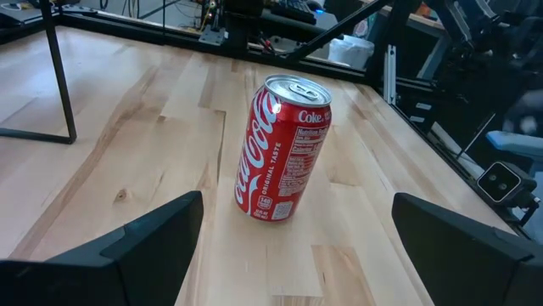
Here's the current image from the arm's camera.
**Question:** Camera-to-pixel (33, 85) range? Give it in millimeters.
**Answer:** 366 mm

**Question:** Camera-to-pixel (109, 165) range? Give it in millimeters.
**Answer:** 283 mm

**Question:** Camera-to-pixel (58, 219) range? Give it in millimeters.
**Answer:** 225 mm

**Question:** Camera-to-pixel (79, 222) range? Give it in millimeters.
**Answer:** 227 mm

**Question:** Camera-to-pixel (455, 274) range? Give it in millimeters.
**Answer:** 76 mm

